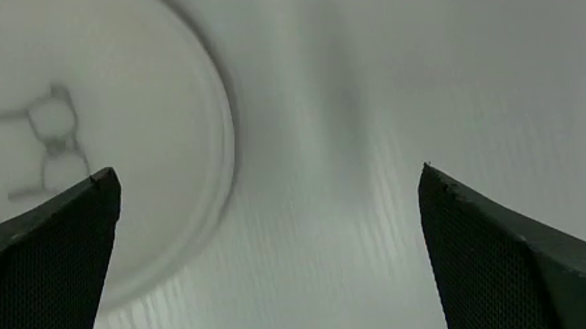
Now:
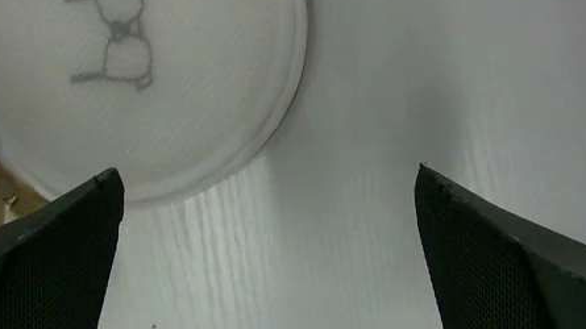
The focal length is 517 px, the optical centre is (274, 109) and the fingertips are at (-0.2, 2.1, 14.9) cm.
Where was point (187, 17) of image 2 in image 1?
[120, 132]
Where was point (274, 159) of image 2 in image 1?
[212, 257]
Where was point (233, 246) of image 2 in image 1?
out of view
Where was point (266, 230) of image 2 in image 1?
[210, 320]
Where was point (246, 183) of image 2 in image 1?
[189, 279]
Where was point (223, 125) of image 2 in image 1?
[163, 230]
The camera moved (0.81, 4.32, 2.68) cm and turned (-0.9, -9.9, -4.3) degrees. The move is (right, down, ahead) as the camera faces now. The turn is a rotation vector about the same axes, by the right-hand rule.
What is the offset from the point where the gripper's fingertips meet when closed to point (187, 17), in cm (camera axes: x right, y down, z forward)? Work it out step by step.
In image 1: (120, 132)
Lens distortion: small
Without the rotation = (120, 132) rotated by (0.9, 9.9, 4.3) degrees = (212, 115)
Disparity in y = 115 − 17 = 98 px
Pixels from centre = 115 − 109 = 6 px
Depth = (focal length × move down − pixels from centre × move ahead) / disparity = (517 × 4.32 − 6 × 2.68) / 98 = (2233.44 − 16.08) / 98 = 2217.36 / 98 = 22.6 cm
Right of the camera = (x − centre x) × depth / focal length = (187 − 274) × 22.6 / 517 = -3.8 cm
Down from the camera = (y − centre y) × depth / focal length = (17 − 109) × 22.6 / 517 = -4.0 cm
Offset = (right, down, depth) − fingertips = (-3.8, -4.0, 22.6) − (-0.2, 2.1, 14.9) = (-3.6, -6.1, 7.7) cm
Is that point where the fingertips would close? no
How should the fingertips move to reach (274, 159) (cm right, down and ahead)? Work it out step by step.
In image 1: (212, 257)
Lens distortion: small
Without the rotation = (212, 257) rotated by (0.9, 9.9, 4.3) degrees = (291, 246)
Disparity in y = 246 − 159 = 87 px
Pixels from centre = 246 − 109 = 137 px
Depth = (focal length × move down − pixels from centre × move ahead) / disparity = (517 × 4.32 − 137 × 2.68) / 87 = (2233.44 − 367.16) / 87 = 1866.28 / 87 = 21.5 cm
Right of the camera = (x − centre x) × depth / focal length = (274 − 274) × 21.5 / 517 = 0.0 cm
Down from the camera = (y − centre y) × depth / focal length = (159 − 109) × 21.5 / 517 = 2.1 cm
Offset = (right, down, depth) − fingertips = (0.0, 2.1, 21.5) − (-0.2, 2.1, 14.9) = (0.2, 0.0, 6.6) cm
Is that point where the fingertips would close? no
